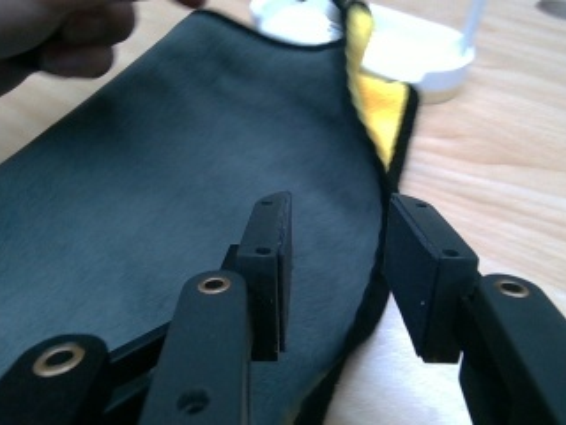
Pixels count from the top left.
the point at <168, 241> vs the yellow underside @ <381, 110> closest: The point at <168, 241>
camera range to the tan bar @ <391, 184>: Not in view
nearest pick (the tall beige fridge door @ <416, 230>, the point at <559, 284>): Can't see any tall beige fridge door
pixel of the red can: Red can not found
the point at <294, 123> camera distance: 22.8cm
